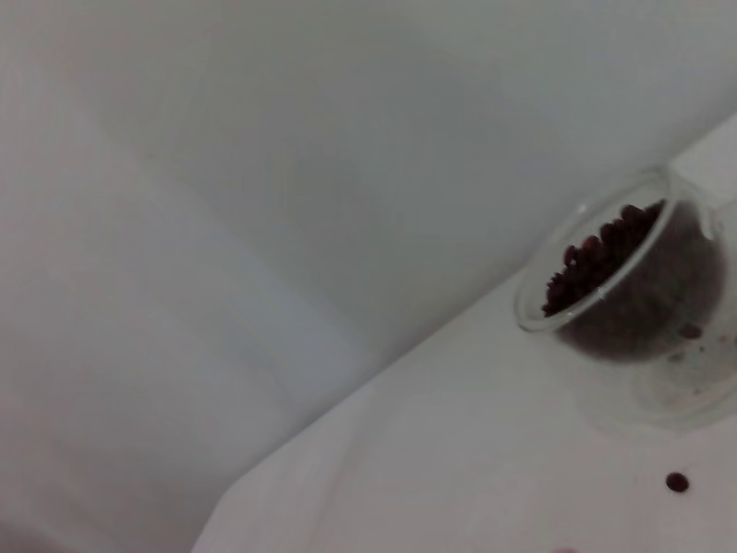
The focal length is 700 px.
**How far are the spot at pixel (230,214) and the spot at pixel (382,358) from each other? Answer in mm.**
213 millimeters

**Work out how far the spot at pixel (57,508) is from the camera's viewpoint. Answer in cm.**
105.5 centimeters

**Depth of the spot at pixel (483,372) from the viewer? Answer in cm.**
50.8 centimeters

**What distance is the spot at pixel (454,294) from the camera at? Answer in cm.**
63.8 centimeters

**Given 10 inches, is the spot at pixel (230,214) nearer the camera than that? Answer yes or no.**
No

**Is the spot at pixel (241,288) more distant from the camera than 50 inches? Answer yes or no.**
No

